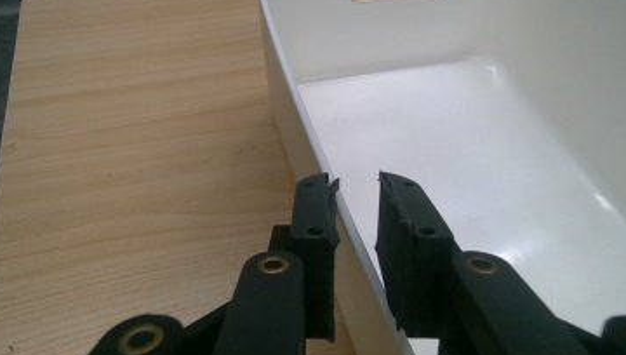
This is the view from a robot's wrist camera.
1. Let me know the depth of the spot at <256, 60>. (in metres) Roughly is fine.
0.28
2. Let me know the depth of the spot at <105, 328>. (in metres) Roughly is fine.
0.17
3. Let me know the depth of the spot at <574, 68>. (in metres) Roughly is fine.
0.23
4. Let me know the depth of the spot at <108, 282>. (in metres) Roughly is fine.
0.18
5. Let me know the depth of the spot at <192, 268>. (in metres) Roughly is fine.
0.19
